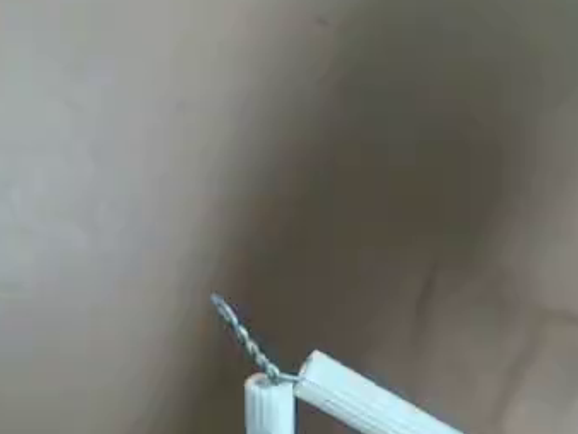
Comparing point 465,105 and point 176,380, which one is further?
point 176,380

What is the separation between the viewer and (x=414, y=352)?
395mm

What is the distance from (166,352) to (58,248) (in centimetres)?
8.6

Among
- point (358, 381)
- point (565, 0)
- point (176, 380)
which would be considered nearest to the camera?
point (358, 381)

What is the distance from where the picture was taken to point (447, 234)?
38.3 centimetres

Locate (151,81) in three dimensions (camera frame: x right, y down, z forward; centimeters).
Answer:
(-7.3, -7.2, 36.6)

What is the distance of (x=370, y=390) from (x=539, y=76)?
28.5cm

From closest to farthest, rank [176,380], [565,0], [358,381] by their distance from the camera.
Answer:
1. [358,381]
2. [565,0]
3. [176,380]

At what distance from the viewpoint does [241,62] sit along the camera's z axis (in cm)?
36.5

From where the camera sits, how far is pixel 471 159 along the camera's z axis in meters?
0.376

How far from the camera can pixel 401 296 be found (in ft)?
1.277

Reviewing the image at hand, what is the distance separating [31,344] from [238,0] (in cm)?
22.8

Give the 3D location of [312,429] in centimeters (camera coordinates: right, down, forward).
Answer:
(1.4, 13.3, 40.3)

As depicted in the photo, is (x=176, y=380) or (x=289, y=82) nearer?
(x=289, y=82)

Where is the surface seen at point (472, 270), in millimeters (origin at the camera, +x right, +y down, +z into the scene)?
(108, 32, 387)

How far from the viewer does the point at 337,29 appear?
1.192ft

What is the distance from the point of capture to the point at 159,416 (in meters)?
0.399

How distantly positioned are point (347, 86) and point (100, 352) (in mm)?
210

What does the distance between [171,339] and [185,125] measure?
4.89 inches

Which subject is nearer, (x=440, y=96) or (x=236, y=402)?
(x=440, y=96)

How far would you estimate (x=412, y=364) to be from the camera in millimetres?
397

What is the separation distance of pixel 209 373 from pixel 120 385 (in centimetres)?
5.4

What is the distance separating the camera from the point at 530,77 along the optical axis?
0.369 metres
